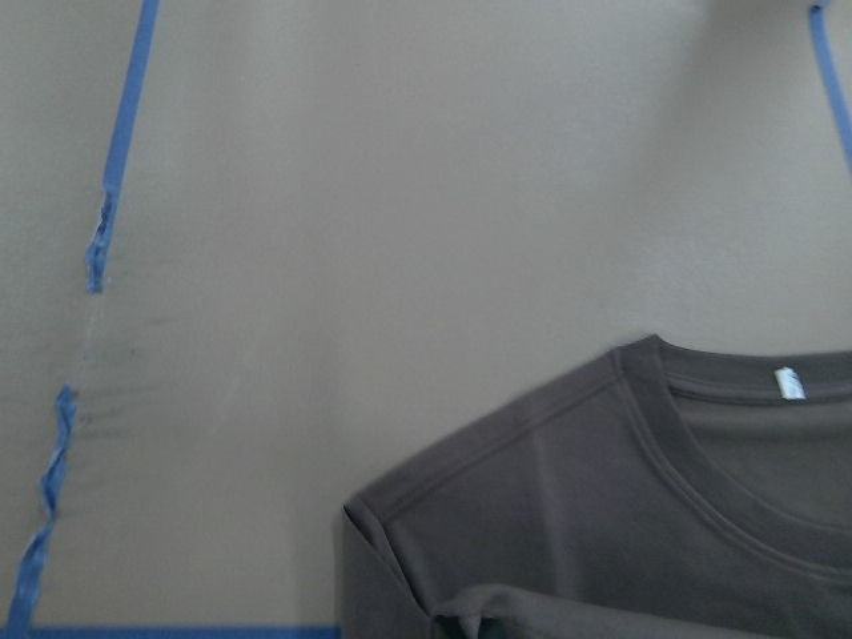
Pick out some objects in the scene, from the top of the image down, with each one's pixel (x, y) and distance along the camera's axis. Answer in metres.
1. blue tape: [826, 63], 0.366 m
2. blue tape: [96, 254], 0.301 m
3. dark gray t-shirt: [656, 489], 0.272 m
4. blue tape: [27, 593], 0.247 m

